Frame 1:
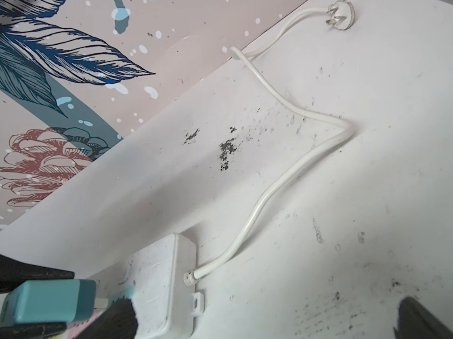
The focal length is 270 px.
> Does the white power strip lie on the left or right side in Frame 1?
Left
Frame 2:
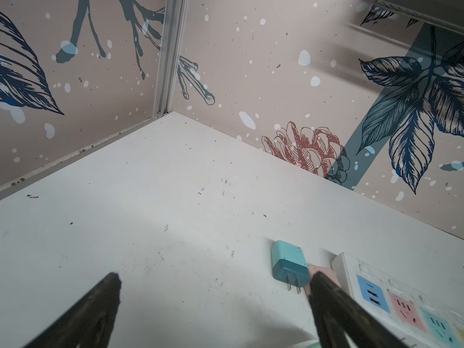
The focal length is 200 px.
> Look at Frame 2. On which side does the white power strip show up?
Right
